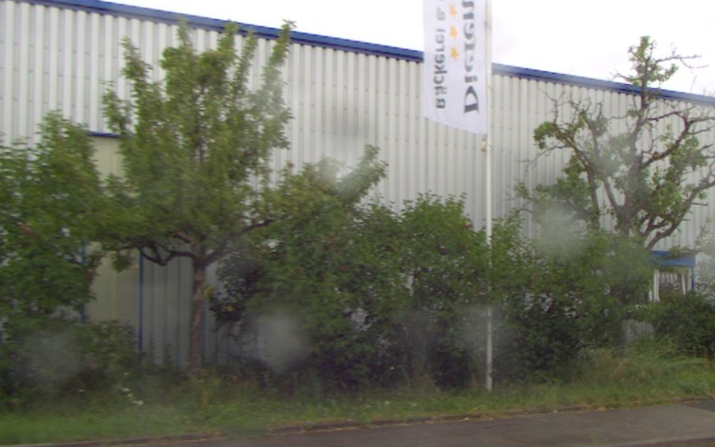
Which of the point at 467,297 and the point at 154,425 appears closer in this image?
the point at 154,425

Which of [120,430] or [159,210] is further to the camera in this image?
[159,210]

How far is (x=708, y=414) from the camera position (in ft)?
30.6

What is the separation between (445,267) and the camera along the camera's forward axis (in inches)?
396

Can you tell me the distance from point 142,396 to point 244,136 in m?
3.47

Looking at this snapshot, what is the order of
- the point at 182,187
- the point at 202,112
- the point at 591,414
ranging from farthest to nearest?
1. the point at 202,112
2. the point at 591,414
3. the point at 182,187

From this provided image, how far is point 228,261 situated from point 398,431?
4639 mm

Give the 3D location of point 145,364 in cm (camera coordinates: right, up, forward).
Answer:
(-302, -193, 1110)

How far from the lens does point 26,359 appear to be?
925 centimetres

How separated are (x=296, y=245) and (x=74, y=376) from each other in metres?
3.27

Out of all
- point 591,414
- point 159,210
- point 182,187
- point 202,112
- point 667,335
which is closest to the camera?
point 182,187

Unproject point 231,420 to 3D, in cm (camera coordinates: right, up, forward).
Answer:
(-127, -191, 783)

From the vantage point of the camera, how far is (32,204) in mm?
7959

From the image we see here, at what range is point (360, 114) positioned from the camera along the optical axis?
1448 cm

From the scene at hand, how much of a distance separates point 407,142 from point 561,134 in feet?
9.60

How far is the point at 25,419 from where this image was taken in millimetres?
7592

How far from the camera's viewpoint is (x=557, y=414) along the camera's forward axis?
29.7 ft

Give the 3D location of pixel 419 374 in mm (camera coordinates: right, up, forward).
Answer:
(872, -2052, 11001)

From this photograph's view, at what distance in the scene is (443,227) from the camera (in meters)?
10.2

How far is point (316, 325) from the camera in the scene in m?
8.80

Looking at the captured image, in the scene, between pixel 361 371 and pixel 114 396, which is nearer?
pixel 114 396

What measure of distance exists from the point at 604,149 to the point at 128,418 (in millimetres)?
8792

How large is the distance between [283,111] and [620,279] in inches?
206
